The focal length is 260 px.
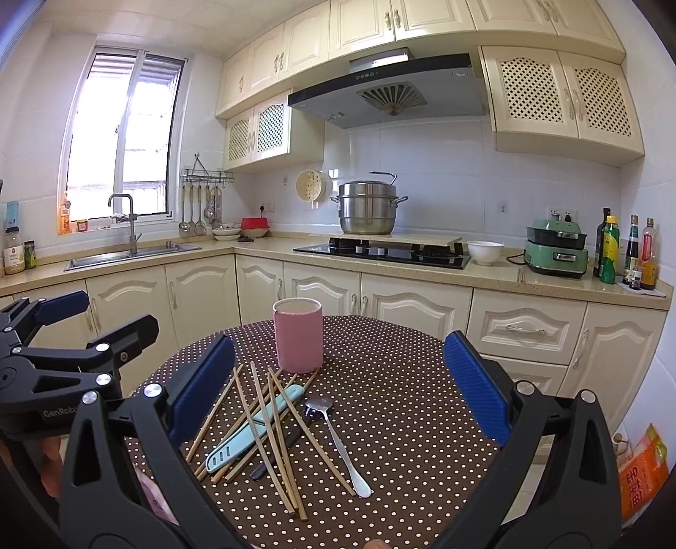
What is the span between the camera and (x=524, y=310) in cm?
64.8

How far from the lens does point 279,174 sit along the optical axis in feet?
6.416

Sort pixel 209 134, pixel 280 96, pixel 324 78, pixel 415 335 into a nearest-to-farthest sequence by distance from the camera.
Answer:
pixel 415 335 < pixel 324 78 < pixel 280 96 < pixel 209 134

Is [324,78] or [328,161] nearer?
[324,78]

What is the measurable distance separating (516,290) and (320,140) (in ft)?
4.896

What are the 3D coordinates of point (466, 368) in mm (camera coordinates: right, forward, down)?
(52, 92, 44)

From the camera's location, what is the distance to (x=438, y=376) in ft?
1.246

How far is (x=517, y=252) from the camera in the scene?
3.560ft

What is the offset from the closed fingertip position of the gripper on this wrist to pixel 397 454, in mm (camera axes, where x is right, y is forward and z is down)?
(64, 100, 182)

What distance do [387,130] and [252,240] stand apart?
3.821ft

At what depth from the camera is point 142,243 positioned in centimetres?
136.2

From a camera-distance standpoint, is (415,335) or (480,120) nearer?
(415,335)

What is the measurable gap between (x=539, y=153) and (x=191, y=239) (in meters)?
2.245

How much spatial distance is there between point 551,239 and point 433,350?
62.7 centimetres

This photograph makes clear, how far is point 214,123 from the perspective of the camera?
5.595 ft

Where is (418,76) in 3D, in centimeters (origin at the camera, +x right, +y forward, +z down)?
(31.3, 81.2, -73.5)

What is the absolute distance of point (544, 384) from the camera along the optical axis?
0.605 m

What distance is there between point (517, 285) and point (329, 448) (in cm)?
69.5

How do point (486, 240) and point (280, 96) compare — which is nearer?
point (486, 240)

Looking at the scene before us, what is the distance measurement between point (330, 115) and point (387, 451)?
5.069ft

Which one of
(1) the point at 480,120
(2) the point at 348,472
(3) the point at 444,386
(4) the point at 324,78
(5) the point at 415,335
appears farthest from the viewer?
(4) the point at 324,78

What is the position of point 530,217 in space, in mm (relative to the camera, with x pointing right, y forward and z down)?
(953, 1036, -219)

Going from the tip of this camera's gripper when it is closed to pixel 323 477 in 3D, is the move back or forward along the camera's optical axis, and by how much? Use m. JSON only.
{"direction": "forward", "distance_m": 0.070}

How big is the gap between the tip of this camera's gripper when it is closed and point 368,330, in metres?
0.462

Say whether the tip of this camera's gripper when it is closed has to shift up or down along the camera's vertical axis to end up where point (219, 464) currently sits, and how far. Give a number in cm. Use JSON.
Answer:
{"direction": "down", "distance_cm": 17.9}

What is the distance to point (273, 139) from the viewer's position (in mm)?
1510

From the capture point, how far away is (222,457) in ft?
0.665
